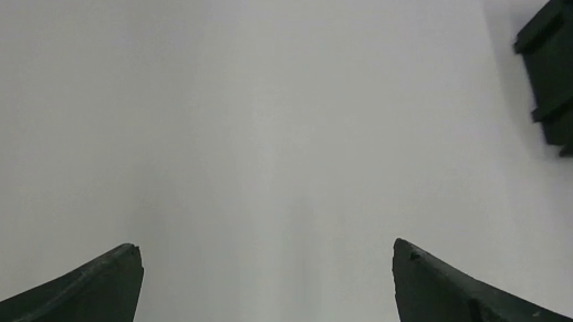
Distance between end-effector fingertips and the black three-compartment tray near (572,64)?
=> That's about 0.437 metres.
